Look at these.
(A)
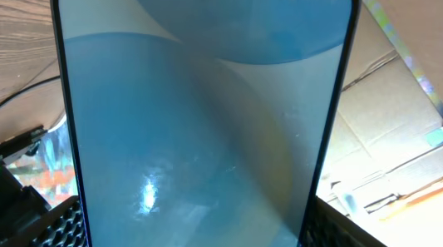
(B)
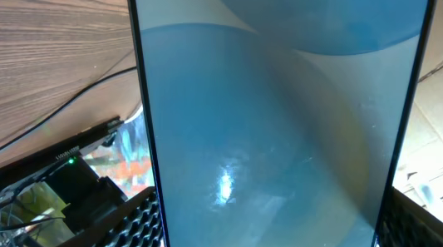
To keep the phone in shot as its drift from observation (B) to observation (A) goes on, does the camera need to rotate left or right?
Left
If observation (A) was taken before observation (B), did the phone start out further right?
No
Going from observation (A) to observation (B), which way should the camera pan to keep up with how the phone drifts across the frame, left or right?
Right
